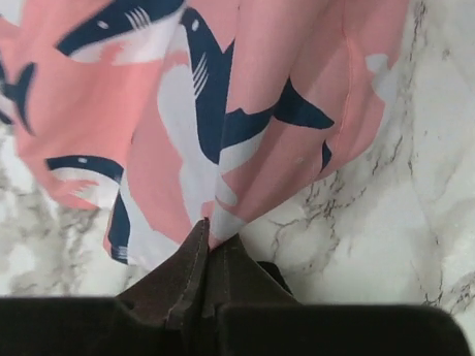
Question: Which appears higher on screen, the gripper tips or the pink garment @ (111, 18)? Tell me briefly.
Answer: The pink garment @ (111, 18) is higher in the image.

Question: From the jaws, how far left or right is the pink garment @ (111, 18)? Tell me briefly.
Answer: Should be 6.9cm left.

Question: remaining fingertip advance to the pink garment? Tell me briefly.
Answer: 15.5cm or so.

